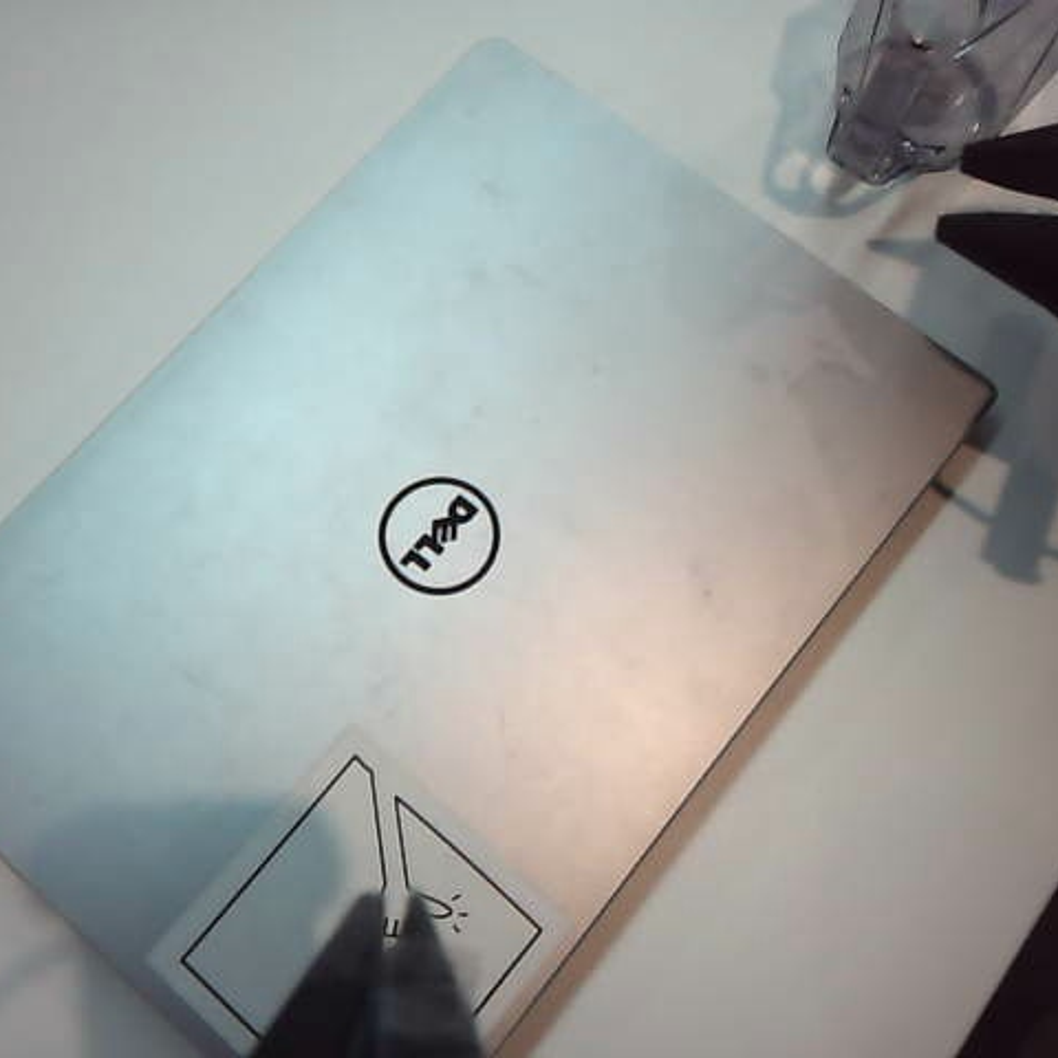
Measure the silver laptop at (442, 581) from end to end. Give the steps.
Actual size: about 32.1 cm
Edges: (95, 942), (777, 234)
Size in the image = sqrt((777 - 95)^2 + (942 - 234)^2) = 983 px
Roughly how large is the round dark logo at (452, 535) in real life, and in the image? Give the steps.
Actual size: about 3.9 cm
Edges: (380, 535), (499, 535)
Size in the image = 499 - 380 = 119 px
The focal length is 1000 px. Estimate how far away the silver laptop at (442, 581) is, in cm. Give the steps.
Distance = focal length * actual size / size in the image = 1000 * 32.1 / 983 = 32.7 cm
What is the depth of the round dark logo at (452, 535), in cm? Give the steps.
Distance = focal length * actual size / size in the image = 1000 * 3.9 / 119 = 32.8 cm
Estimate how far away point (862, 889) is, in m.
0.319
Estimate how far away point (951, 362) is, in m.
0.343
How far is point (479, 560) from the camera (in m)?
0.327
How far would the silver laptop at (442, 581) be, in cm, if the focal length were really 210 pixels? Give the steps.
Distance = focal length * actual size / size in the image = 210 * 32.1 / 983 = 6.9 cm
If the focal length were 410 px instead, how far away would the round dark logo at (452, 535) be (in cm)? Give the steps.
Distance = focal length * actual size / size in the image = 410 * 3.9 / 119 = 13.4 cm
